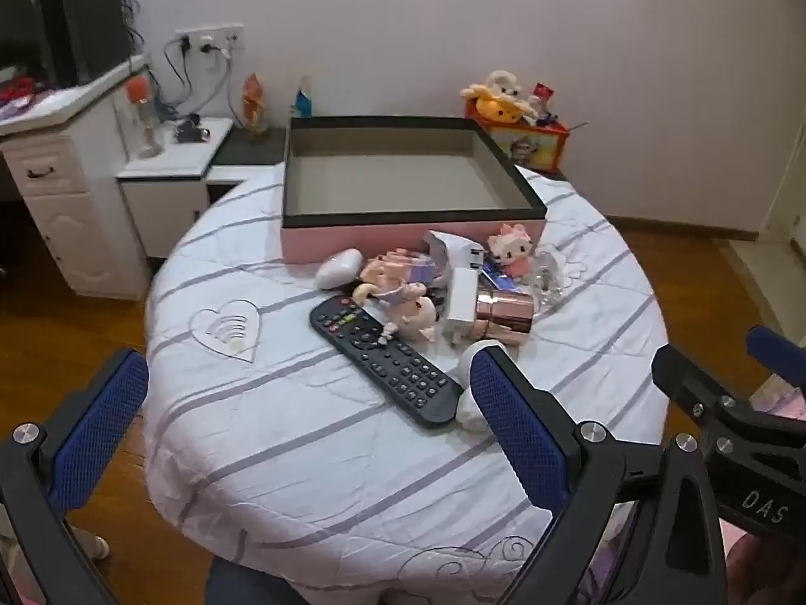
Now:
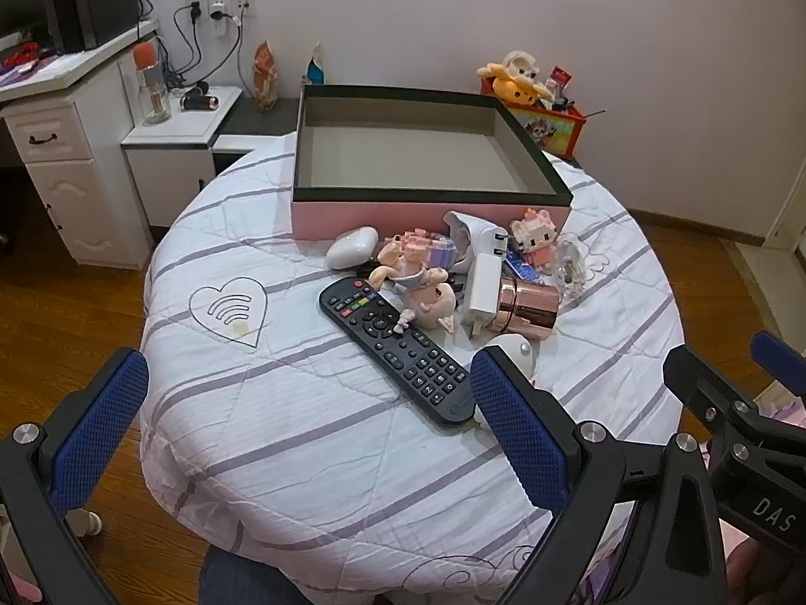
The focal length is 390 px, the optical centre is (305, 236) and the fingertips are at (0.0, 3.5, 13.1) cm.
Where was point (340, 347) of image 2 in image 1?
[330, 359]
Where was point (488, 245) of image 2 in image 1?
[464, 260]
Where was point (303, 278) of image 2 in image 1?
[294, 299]
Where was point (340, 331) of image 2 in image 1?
[329, 345]
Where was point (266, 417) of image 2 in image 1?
[263, 424]
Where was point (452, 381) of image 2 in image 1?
[434, 386]
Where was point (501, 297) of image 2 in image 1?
[478, 307]
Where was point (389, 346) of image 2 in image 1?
[374, 356]
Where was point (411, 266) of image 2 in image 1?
[391, 282]
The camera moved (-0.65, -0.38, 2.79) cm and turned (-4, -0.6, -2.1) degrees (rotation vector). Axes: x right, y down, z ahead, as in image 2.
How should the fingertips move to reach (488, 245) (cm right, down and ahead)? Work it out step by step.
Same point in image 1: (464, 260)
Lens distortion: too large to triangulate
Depth ~ 29.4 cm
Right of the camera ~ 14.9 cm
Down from the camera ~ 0.7 cm
Offset = (right, down, depth) - fingertips = (14.9, 0.7, 29.4) - (0.0, 3.5, 13.1) = (14.9, -2.8, 16.3) cm
Between the fingers? no
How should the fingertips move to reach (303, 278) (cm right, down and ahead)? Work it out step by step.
Same point in image 1: (294, 299)
Lens distortion: small
Corrected for the turn = (294, 299) rotated by (4, 0.6, 2.1) degrees = (296, 271)
Parallax in x = 296 - 303 = -7 px, too small to triangulate
Depth ~ 32.9 cm
Right of the camera = (x - centre x) * depth / focal length = (303 - 305) * 32.9 / 390 = -0.2 cm
Down from the camera = (y - centre y) * depth / focal length = (278 - 236) * 32.9 / 390 = 3.5 cm
Offset = (right, down, depth) - fingertips = (-0.2, 3.5, 32.9) - (0.0, 3.5, 13.1) = (-0.2, 0.0, 19.8) cm
Between the fingers? no
